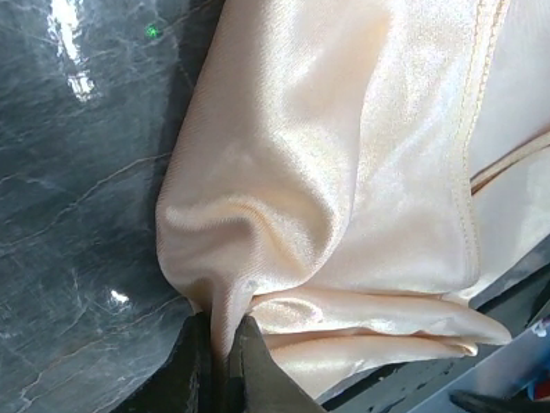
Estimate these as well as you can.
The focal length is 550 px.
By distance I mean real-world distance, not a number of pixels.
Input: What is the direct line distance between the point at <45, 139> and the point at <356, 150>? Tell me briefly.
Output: The point at <45, 139> and the point at <356, 150> are 76mm apart.
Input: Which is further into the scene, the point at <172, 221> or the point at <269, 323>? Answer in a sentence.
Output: Between the point at <172, 221> and the point at <269, 323>, the one lying at greater depth is the point at <269, 323>.
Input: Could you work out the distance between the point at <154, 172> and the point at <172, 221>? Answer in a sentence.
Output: The Euclidean distance from the point at <154, 172> to the point at <172, 221> measures 12mm.
